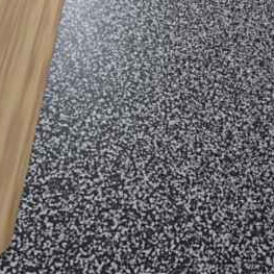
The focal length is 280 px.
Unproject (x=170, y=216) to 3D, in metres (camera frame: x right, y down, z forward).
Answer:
(0.023, 0.054, 0.178)

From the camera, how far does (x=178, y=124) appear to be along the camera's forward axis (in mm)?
218

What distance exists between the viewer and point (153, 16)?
0.274 metres

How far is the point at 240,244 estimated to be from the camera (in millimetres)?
177

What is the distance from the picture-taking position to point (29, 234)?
0.156m

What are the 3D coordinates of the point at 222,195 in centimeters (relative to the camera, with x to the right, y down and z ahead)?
(6.3, 4.3, 19.4)

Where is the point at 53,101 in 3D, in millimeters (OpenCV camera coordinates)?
(-58, -23, 205)

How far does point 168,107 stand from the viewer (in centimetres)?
22.4

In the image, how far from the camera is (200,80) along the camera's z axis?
0.808 feet

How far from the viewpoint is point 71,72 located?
0.222m

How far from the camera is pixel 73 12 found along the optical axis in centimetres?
25.4

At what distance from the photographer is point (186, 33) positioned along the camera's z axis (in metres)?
0.273
